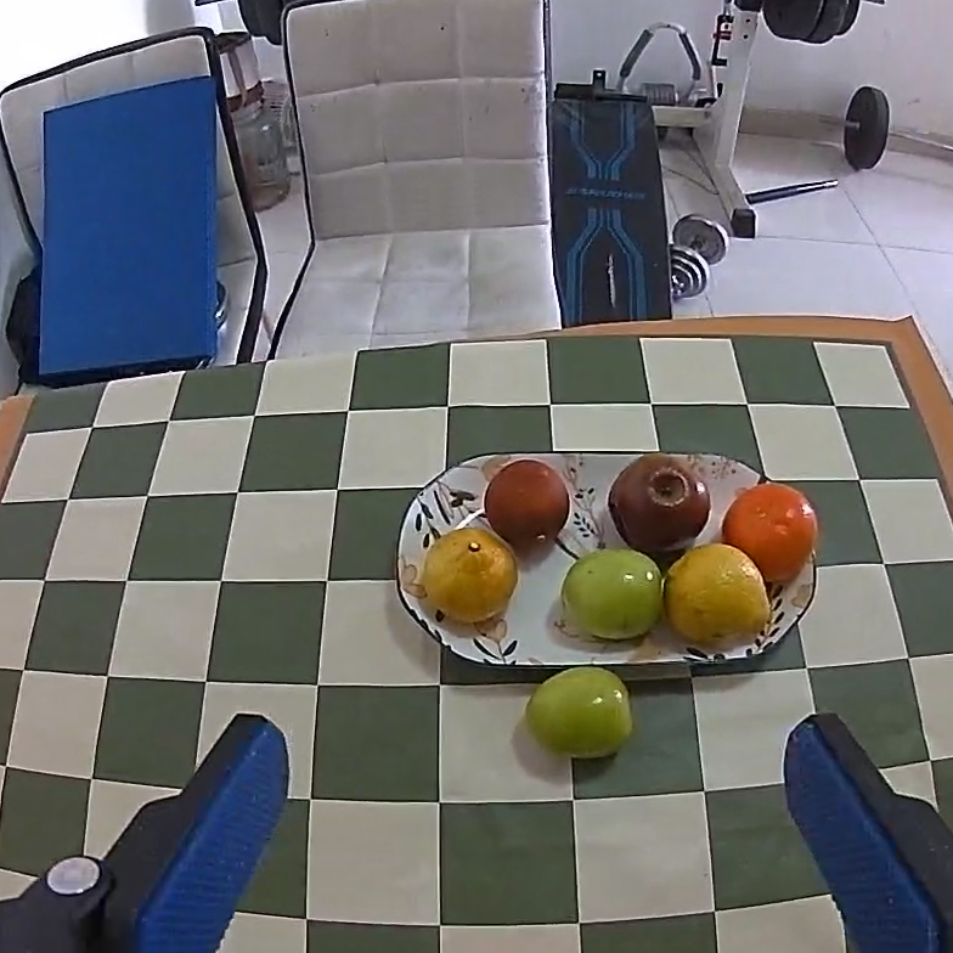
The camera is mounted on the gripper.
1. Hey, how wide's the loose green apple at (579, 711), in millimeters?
About 59 mm.
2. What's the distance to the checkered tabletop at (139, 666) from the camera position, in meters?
About 0.456 m.
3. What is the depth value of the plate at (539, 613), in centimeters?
About 47.5 cm.
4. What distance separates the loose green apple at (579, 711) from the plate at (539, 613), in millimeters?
About 87 mm.
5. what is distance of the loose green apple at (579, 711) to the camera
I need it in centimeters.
About 40.5 cm.
